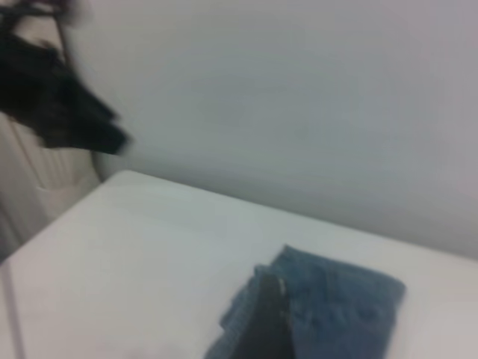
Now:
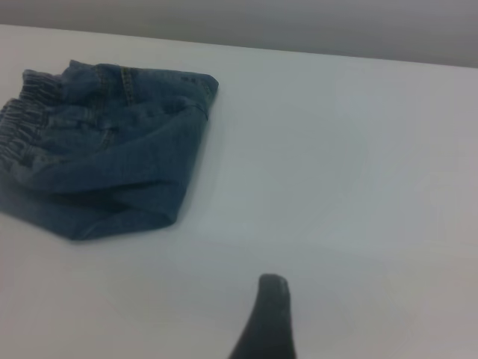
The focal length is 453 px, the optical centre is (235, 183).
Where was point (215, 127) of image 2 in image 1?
[401, 336]
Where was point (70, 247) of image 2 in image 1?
out of view
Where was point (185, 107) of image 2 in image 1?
[377, 316]
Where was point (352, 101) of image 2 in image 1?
out of view
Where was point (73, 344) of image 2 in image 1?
out of view
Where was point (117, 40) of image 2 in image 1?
[321, 223]
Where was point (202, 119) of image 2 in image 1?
[390, 329]
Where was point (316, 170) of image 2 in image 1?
out of view
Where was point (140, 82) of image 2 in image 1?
[340, 282]
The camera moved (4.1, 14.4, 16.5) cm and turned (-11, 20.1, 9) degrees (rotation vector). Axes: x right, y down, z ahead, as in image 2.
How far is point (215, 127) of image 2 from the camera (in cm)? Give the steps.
In image 1: (401, 336)
Lens distortion: small
With the camera's turn undone = (401, 336) rotated by (11, -20.1, -9) degrees = (245, 224)
Parallax in y = 224 - 127 = 97 px
Pixels from centre = 224 - 183 = 41 px
Depth = (focal length × move down - pixels from centre × move ahead) / parallax = (453 × 14.4 - 41 × 16.5) / 97 = (6523.2 - 676.5) / 97 = 5846.7 / 97 = 60.3 cm
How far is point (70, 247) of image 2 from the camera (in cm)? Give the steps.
In image 1: out of view, so can't triangulate
Depth ≈ 48.7 cm
